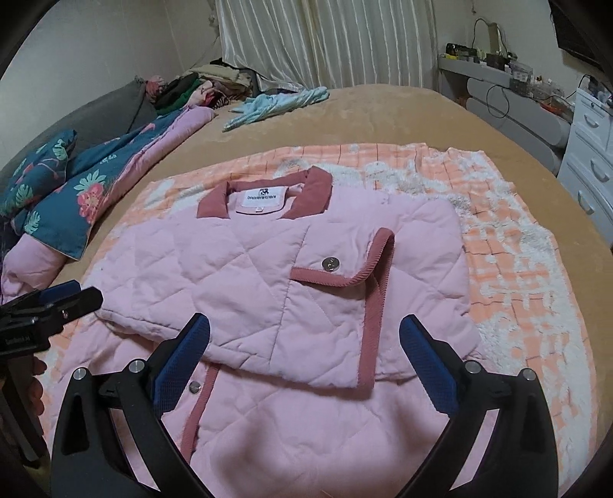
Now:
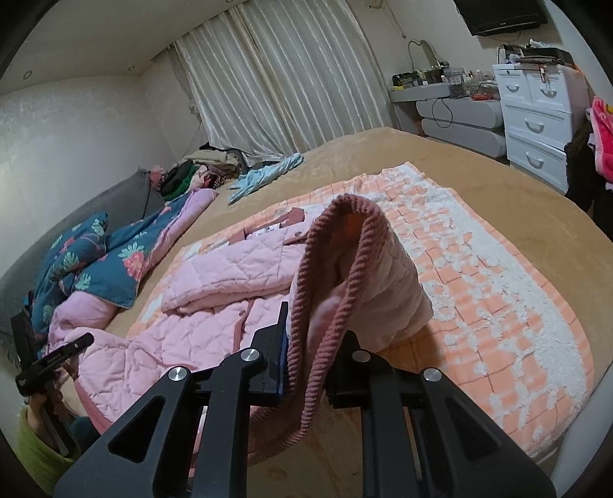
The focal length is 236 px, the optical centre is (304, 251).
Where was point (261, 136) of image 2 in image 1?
[283, 62]
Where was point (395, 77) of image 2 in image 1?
[450, 45]
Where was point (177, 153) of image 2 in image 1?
[184, 64]
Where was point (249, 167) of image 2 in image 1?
[261, 91]
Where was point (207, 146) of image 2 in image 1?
[219, 61]
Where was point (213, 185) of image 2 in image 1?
[214, 104]
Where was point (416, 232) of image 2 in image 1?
[515, 305]
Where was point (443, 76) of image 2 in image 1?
[507, 65]
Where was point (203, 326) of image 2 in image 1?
hidden
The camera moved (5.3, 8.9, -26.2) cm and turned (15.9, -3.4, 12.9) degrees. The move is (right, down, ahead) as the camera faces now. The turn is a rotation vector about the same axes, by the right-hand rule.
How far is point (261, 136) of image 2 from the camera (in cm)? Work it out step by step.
In image 1: (283, 62)
Lens distortion: too large to triangulate
Estimated depth: about 262.0 cm
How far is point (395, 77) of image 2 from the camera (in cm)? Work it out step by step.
In image 1: (450, 45)
Lens distortion: too large to triangulate
Estimated depth: about 215.0 cm
